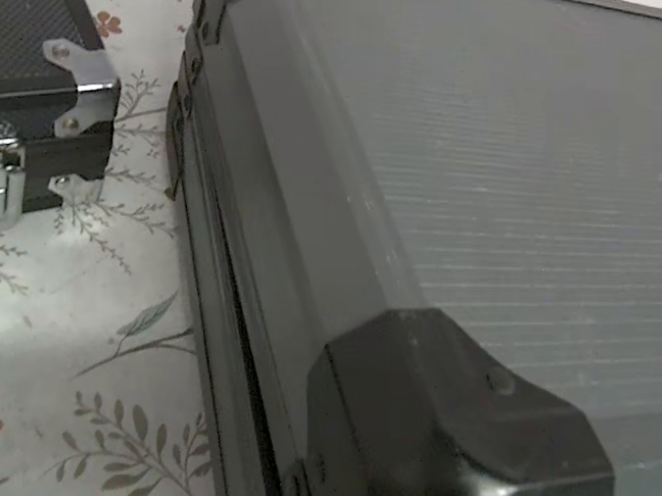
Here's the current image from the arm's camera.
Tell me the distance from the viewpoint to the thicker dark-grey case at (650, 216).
about 209 millimeters
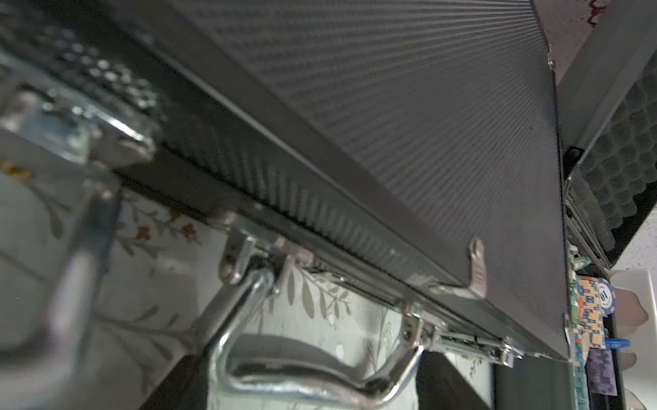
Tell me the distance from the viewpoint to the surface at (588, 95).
about 274 millimeters
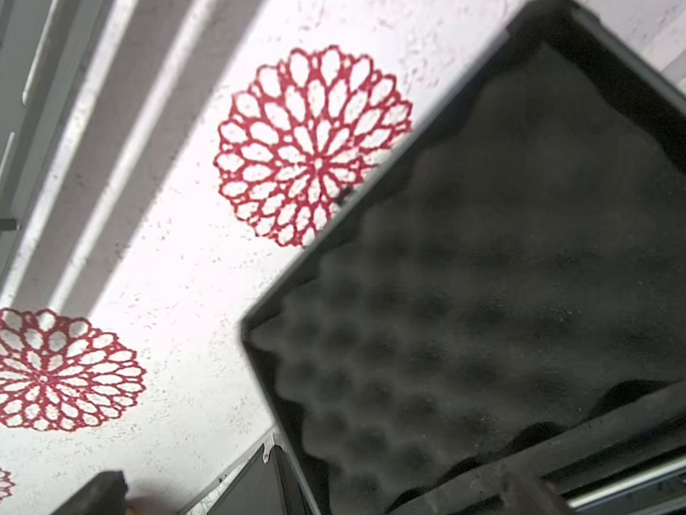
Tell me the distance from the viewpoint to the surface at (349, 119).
about 320 millimeters
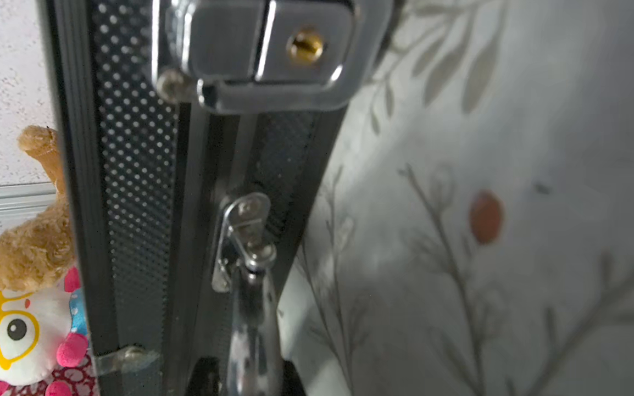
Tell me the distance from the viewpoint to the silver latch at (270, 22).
about 61 millimeters
